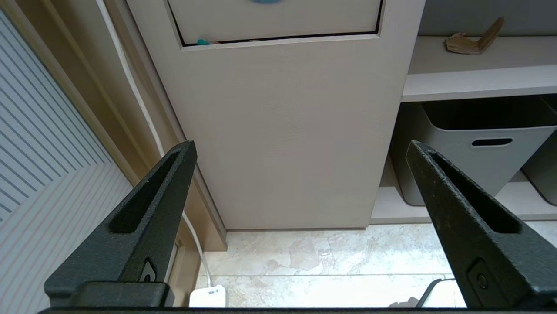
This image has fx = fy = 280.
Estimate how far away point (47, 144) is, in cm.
36.9
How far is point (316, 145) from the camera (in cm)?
58.4
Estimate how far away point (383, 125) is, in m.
0.54
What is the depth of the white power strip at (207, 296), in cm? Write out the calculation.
True span ≈ 10.0 cm
Endpoints: (189, 296), (226, 296)
Apparent span = 226 - 189 = 37 px
Depth = focal length × true span / apparent span = 280 × 10.0 / 37 = 75.7 cm
